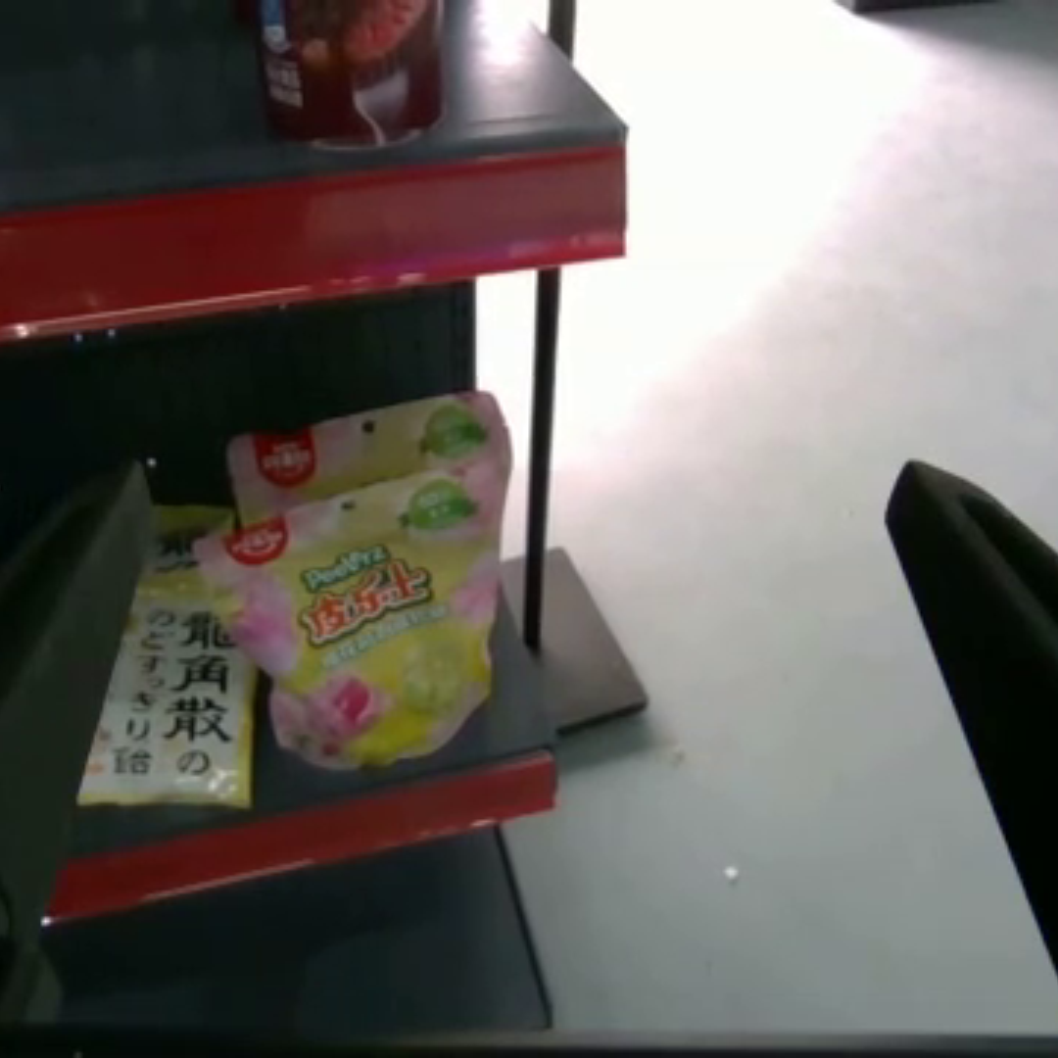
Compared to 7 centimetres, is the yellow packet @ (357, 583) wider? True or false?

true

